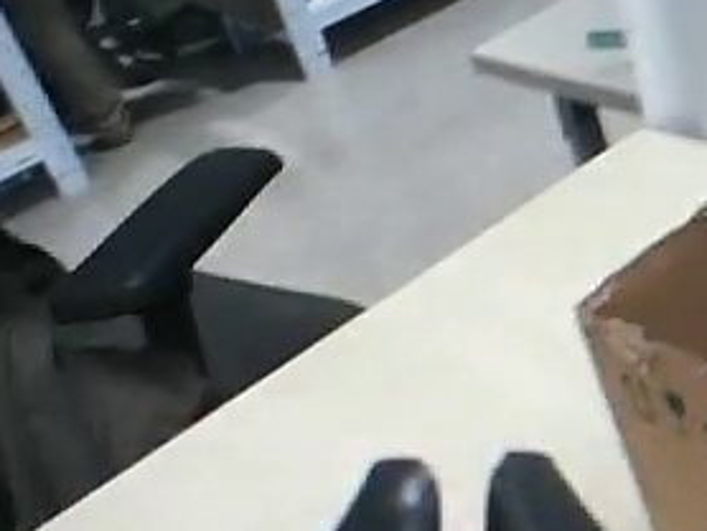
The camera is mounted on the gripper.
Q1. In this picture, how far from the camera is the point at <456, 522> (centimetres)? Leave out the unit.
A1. 68.1

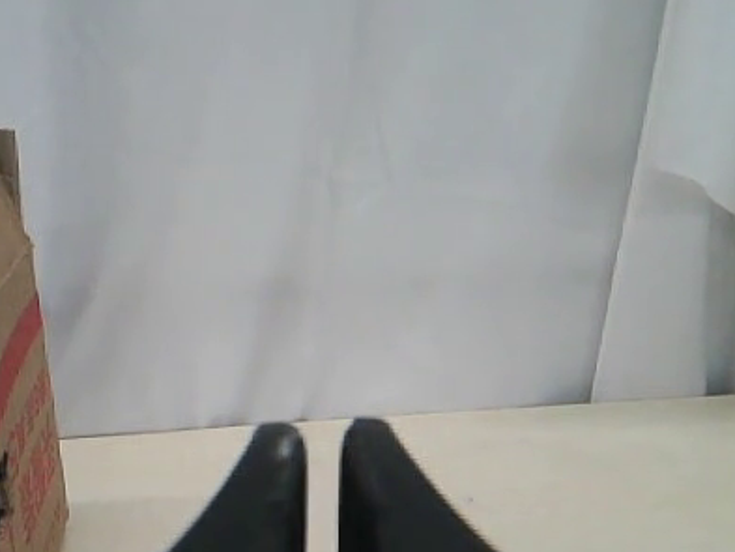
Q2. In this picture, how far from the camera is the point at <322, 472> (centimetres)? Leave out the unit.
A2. 64.8

